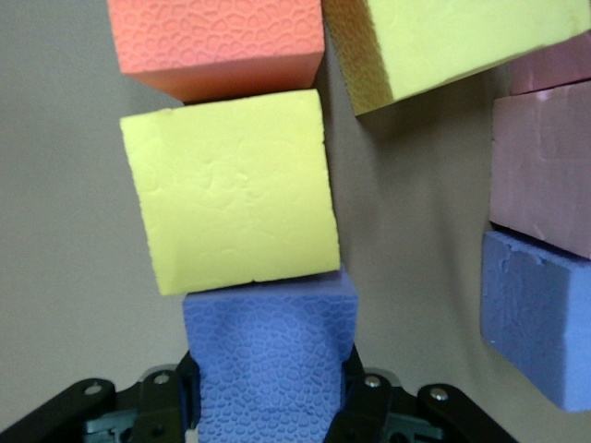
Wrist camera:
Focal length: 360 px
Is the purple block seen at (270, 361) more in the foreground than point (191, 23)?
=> No.
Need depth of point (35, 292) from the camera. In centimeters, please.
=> Roughly 17.7 cm.
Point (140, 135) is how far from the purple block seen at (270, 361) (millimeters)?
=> Roughly 84 mm.
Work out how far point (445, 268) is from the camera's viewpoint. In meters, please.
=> Roughly 0.184 m.
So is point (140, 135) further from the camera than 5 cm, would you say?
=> Yes.
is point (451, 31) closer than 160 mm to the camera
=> Yes.
